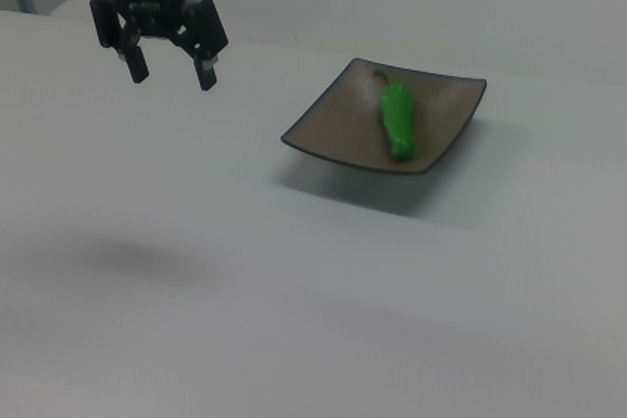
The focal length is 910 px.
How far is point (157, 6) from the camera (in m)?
0.922
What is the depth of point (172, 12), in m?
0.917
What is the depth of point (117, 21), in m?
0.986
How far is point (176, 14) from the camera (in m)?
0.917
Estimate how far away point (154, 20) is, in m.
0.922
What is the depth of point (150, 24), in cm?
94.0
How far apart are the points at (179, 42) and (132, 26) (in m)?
0.057
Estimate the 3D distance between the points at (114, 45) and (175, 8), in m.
0.114
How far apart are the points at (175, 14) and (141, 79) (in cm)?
12.1
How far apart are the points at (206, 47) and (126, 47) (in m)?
0.108
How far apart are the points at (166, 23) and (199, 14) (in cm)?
4.5
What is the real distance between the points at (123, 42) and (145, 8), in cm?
6.3
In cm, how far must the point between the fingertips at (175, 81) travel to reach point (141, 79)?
4.4
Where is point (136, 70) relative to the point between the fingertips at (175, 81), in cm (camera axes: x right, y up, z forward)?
-4.4, 1.2, 0.8
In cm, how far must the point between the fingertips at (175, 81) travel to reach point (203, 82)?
5.1
